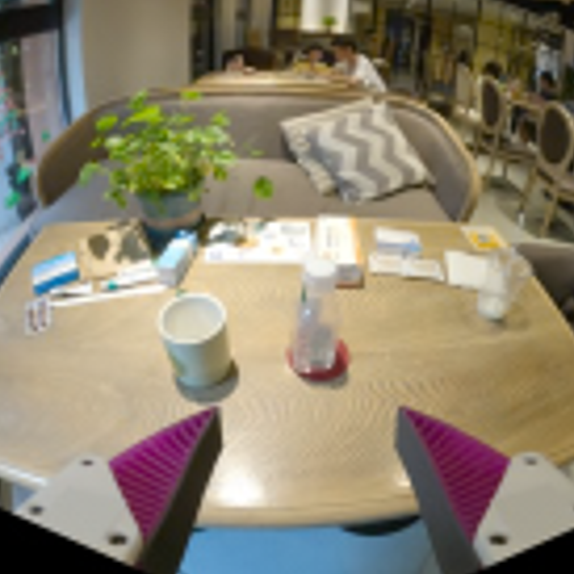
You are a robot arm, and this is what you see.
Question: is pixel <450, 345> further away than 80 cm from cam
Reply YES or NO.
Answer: NO

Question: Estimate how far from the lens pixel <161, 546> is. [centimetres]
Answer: 7.4 cm

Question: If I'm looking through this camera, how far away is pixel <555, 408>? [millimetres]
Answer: 423 mm

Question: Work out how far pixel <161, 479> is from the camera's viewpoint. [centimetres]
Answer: 9.8 cm

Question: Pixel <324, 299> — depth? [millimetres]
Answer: 415 mm

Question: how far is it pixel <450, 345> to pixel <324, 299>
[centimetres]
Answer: 25.8 cm

